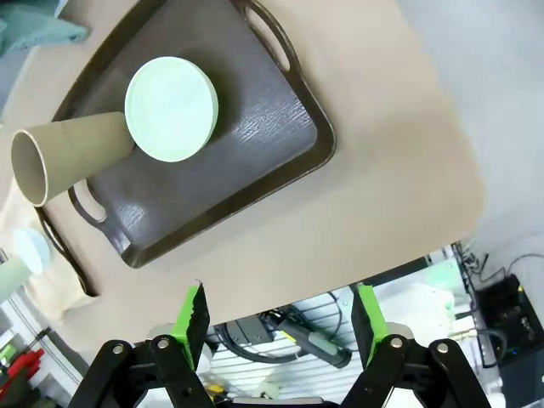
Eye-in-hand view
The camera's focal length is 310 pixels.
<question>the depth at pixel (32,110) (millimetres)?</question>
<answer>about 435 mm</answer>
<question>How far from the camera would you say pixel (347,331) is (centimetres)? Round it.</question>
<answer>about 62 cm</answer>
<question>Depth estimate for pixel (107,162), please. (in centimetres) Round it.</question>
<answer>about 35 cm</answer>
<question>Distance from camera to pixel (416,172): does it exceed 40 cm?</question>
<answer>no</answer>
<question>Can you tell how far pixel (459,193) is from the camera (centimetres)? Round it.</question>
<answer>about 31 cm</answer>
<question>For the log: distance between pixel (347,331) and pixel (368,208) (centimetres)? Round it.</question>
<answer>about 38 cm</answer>
